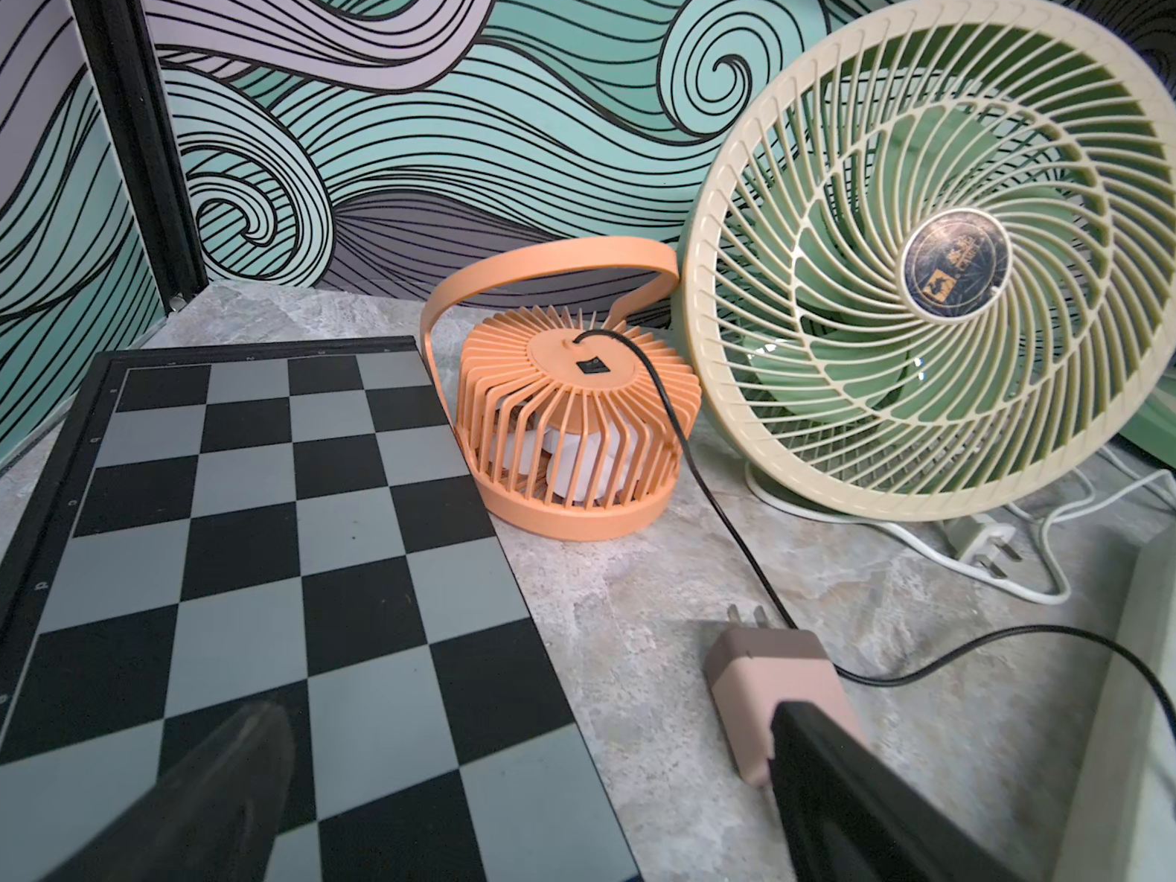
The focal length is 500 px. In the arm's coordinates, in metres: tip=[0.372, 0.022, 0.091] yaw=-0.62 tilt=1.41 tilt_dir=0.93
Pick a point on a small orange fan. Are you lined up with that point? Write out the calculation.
Small orange fan: pixel (569, 443)
Going straight down, the gripper lands at: (507, 825)
Error right in the image ≈ 0.022 m
Error up in the image ≈ 0.135 m
Image right, in the arm's axes = (cos(yaw), sin(yaw)) = (cos(-0.62), sin(-0.62)) = (0.814, -0.581)
Image up, in the arm's axes = (-sin(yaw), cos(yaw)) = (0.581, 0.814)
Move = error right × image right + error up × image up = 0.022 × (0.814, -0.581) + 0.135 × (0.581, 0.814) = (0.096, 0.097) m
New position = tip + move = (0.372, 0.022) + (0.096, 0.097) = (0.468, 0.119) m
Length of the move = √(0.096² + 0.097²) = 0.136 m
Lined up (within 0.02 m)? 0.136 ≥ 0.02, so no
